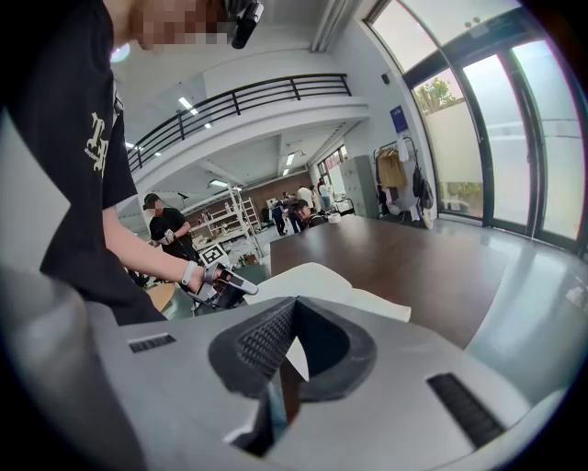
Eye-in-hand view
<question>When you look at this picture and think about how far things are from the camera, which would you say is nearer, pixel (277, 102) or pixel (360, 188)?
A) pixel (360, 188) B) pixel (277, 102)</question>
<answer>B</answer>
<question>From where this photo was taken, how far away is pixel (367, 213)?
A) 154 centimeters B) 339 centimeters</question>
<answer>B</answer>
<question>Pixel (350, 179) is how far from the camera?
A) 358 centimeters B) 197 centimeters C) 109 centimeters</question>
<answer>A</answer>
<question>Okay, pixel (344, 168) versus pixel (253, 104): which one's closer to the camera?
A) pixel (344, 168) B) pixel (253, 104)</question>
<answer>B</answer>
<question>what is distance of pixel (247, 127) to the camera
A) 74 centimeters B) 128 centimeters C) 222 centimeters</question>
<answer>C</answer>
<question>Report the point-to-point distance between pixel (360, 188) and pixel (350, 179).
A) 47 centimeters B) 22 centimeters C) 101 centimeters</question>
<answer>A</answer>
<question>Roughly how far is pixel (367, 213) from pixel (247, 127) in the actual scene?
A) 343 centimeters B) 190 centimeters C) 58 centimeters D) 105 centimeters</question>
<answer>A</answer>
